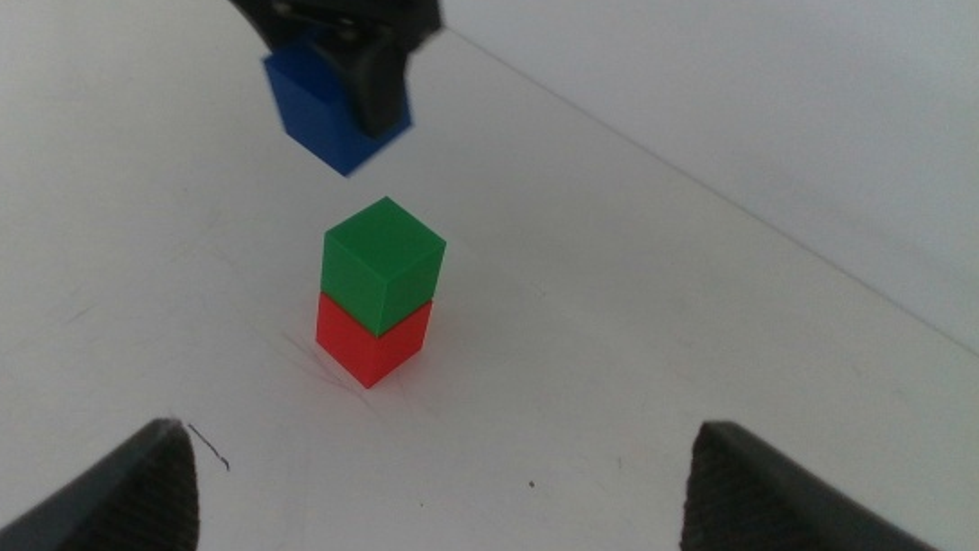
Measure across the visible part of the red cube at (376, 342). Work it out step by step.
Real size ≈ 6.7 cm
Opposite edges: (318, 339), (422, 346)
Apparent size = sqrt((422 - 318)^2 + (346 - 339)^2) = 104 px
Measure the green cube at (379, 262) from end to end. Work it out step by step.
Real size ≈ 7.2 cm
Opposite edges: (337, 226), (426, 302)
Apparent size = sqrt((426 - 337)^2 + (302 - 226)^2) = 117 px
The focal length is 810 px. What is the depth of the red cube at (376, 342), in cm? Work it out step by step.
Distance = focal length * real size / apparent size = 810 * 6.7 / 104 = 52.2 cm
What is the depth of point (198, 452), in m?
0.463
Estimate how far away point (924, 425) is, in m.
0.552
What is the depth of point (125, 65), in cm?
69.7
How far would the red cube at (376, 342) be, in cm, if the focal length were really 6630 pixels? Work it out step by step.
Distance = focal length * real size / apparent size = 6630 * 6.7 / 104 = 427.1 cm
